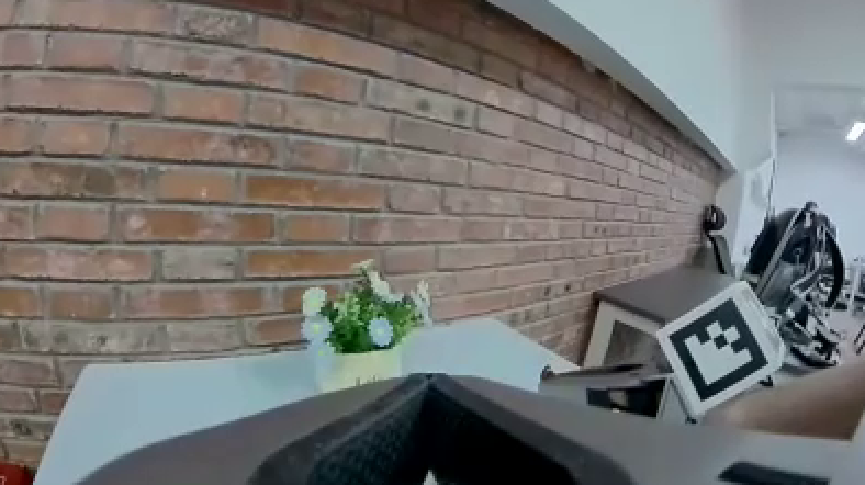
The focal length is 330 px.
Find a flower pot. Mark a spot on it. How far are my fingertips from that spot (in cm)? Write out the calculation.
Where the fingertips would meet: pixel (440, 369), depth ≈ 11.0 cm
Flower pot: pixel (343, 369), depth ≈ 40.9 cm
Forward = object depth − fingertip depth = 40.9 − 11.0 = 29.9 cm
Right of the fingertips ≈ -10.6 cm
Down from the fingertips ≈ 14.9 cm
Distance = √(forward² + right² + down²) = √(29.9² + (-10.6)² + 14.9²) = 35.0 cm
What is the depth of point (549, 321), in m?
0.93
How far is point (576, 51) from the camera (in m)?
0.72
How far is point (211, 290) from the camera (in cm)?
45.1
